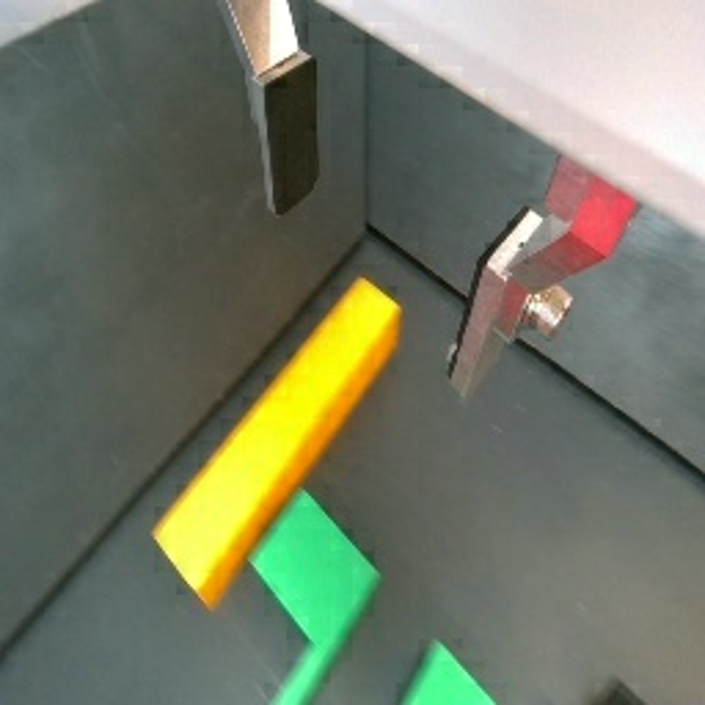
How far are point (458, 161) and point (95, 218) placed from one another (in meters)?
0.280

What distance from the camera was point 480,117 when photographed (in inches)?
13.94

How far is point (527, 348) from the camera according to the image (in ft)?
1.169

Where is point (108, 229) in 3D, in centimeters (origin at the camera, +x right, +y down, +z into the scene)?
(-15.3, -6.1, 27.9)

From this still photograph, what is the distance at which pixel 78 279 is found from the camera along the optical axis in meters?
0.269

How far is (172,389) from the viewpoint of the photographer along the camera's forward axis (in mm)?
302

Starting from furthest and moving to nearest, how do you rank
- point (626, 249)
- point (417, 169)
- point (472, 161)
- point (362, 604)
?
point (417, 169) → point (472, 161) → point (626, 249) → point (362, 604)

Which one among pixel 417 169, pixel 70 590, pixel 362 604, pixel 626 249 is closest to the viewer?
pixel 362 604

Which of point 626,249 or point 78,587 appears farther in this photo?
point 626,249

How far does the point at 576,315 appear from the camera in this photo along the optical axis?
1.095 ft

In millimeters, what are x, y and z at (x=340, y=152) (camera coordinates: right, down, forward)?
(-4, -135, 383)

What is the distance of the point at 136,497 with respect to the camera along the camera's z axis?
0.974ft

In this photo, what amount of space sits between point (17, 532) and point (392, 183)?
342 mm

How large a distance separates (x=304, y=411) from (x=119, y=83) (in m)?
0.203

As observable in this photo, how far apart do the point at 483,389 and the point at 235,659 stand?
0.737ft

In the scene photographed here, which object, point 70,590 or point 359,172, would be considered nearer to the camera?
point 70,590

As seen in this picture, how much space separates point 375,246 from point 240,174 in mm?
136

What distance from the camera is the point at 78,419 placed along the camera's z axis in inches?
10.60

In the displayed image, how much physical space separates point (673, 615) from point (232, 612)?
0.273m

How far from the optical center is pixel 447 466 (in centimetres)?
30.9

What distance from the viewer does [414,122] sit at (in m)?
0.382

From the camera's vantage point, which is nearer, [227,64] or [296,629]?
[296,629]

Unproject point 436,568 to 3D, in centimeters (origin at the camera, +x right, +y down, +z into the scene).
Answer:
(6.0, 10.3, 27.8)
